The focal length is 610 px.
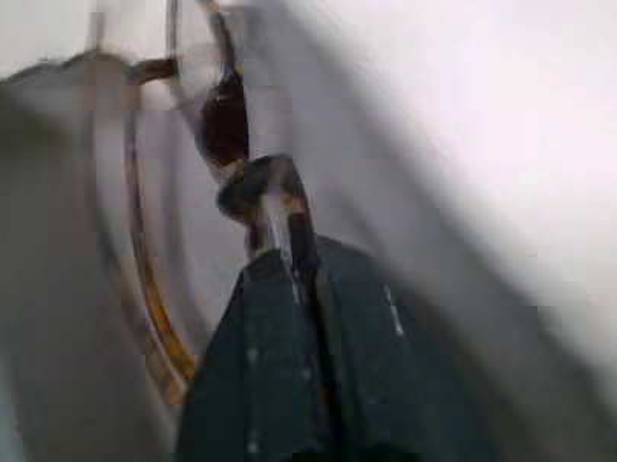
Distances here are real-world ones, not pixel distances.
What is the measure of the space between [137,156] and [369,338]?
0.111 m

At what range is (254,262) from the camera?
0.083 metres

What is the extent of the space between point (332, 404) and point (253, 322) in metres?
0.013

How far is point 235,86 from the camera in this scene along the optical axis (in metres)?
0.149

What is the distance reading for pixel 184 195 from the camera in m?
0.155

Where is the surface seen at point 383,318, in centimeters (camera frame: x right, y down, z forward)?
(0.9, 1.0, 7.2)

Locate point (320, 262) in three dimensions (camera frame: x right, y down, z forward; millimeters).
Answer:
(2, 4, 84)

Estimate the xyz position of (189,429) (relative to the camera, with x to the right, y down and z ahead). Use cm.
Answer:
(-1.2, 2.0, 6.1)

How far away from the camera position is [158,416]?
113 mm

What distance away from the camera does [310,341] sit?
0.070 metres

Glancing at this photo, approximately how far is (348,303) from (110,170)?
10.5 centimetres

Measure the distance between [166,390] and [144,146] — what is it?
0.073 meters

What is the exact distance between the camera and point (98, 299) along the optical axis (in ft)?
0.438

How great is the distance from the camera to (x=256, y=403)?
6.2cm

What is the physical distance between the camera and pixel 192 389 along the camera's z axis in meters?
0.066

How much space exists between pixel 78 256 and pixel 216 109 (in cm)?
4.9

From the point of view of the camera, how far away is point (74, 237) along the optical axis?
144 mm
